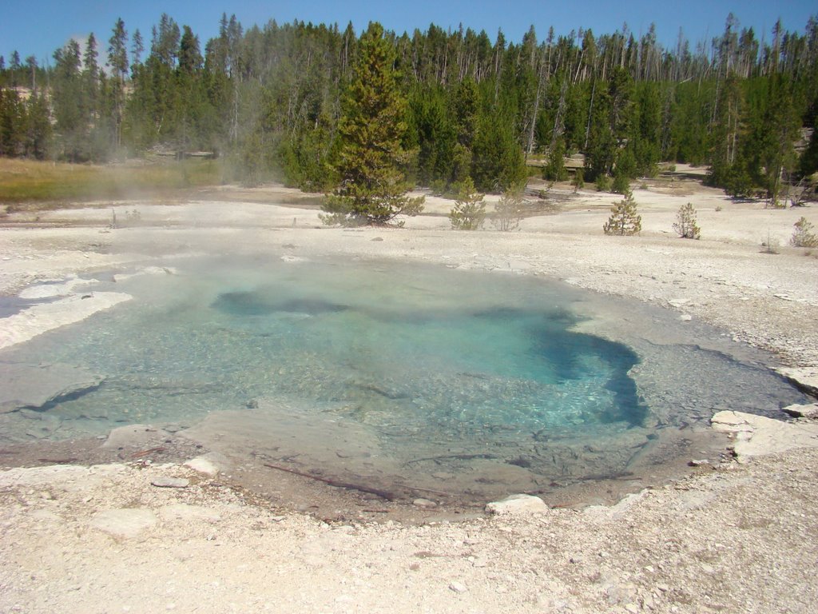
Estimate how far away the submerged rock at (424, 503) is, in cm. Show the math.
Edge pixels: (412, 501), (436, 506)
True size: about 14.0 cm
Size in pixels = sqrt((436 - 412)^2 + (506 - 501)^2) = 25 px
Focal length: about 650 px
Depth = focal length * true size / size in pixels = 650 * 14.0 / 25 = 364.0 cm
